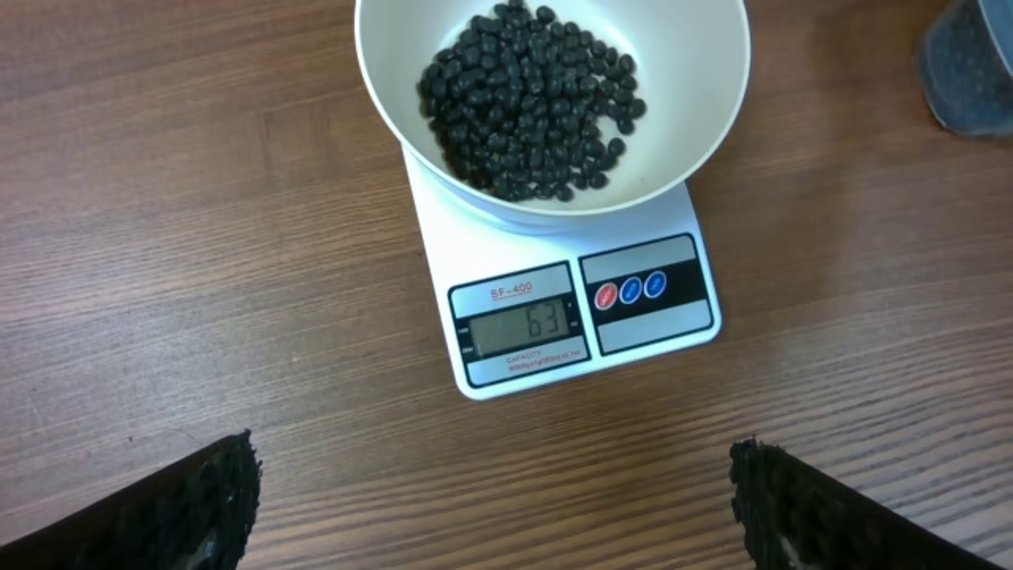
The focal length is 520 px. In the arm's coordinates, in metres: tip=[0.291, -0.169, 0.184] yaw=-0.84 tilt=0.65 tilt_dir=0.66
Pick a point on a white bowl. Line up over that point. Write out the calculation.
White bowl: pixel (684, 37)
Where the gripper would land: (486, 415)
Error right in the image ≈ 0.094 m
Error up in the image ≈ 0.189 m
Image right, in the arm's axes = (cos(yaw), sin(yaw)) = (cos(-0.84), sin(-0.84)) = (0.667, -0.745)
Image up, in the arm's axes = (-sin(yaw), cos(yaw)) = (0.745, 0.667)
Move = error right × image right + error up × image up = 0.094 × (0.667, -0.745) + 0.189 × (0.745, 0.667) = (0.204, 0.056) m
New position = tip + move = (0.291, -0.169) + (0.204, 0.056) = (0.495, -0.113) m
Length of the move = √(0.204² + 0.056²) = 0.212 m
Lined up to begin with (within 0.02 m)? 0.212 ≥ 0.02, so no
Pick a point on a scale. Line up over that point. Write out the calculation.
Scale: pixel (572, 303)
Where the gripper would land: (486, 415)
Error right in the image ≈ 0.045 m
Error up in the image ≈ 0.061 m
Image right, in the arm's axes = (cos(yaw), sin(yaw)) = (cos(-0.84), sin(-0.84)) = (0.667, -0.745)
Image up, in the arm's axes = (-sin(yaw), cos(yaw)) = (0.745, 0.667)
Move = error right × image right + error up × image up = 0.045 × (0.667, -0.745) + 0.061 × (0.745, 0.667) = (0.075, 0.007) m
New position = tip + move = (0.291, -0.169) + (0.075, 0.007) = (0.366, -0.162) m
Length of the move = √(0.075² + 0.007²) = 0.075 m
Lined up to begin with (within 0.02 m)? 0.075 ≥ 0.02, so no
